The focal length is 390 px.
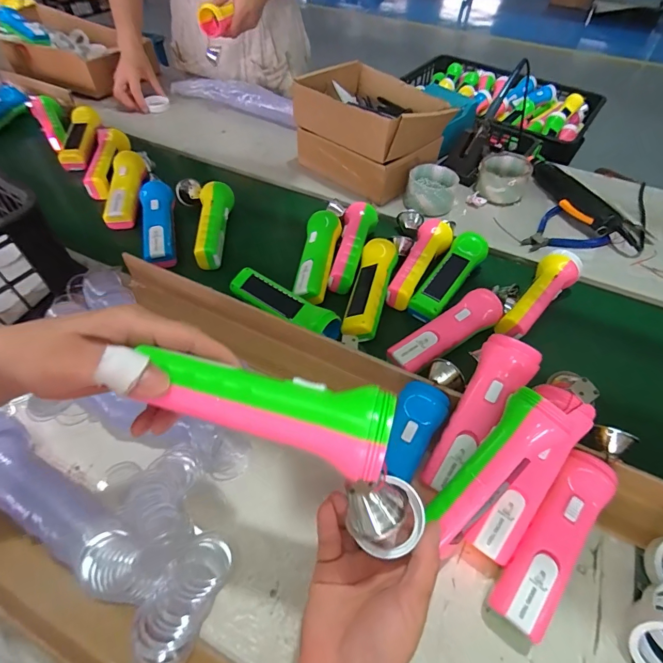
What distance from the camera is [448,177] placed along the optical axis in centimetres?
68.3

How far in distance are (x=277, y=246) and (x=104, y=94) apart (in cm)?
60.1

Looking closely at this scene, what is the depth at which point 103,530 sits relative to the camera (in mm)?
348

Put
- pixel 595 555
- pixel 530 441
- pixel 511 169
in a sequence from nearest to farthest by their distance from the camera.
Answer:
pixel 530 441, pixel 595 555, pixel 511 169

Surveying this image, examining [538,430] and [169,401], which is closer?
[169,401]

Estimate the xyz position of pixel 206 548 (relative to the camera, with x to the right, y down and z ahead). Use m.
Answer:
(-0.113, 0.196, 0.355)

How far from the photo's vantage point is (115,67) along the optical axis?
0.887 metres

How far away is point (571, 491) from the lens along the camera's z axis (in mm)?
343

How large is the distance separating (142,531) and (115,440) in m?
0.105

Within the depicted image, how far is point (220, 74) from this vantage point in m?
1.035

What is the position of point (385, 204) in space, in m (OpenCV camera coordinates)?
(0.096, -0.223, 0.688)

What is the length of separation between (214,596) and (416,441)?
22.1 cm

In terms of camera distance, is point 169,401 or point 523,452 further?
point 523,452

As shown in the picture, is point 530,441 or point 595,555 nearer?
point 530,441

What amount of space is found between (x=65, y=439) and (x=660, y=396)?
671 millimetres

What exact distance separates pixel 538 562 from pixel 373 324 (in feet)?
0.937

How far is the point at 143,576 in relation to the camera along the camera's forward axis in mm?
336

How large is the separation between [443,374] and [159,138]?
76.1 centimetres

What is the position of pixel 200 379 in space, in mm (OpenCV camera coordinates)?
(-74, 27, 222)

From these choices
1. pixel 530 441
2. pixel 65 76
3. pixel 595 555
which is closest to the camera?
pixel 530 441

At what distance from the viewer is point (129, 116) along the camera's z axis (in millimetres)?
870

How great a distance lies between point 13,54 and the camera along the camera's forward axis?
933mm

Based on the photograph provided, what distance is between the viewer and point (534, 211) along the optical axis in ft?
2.287
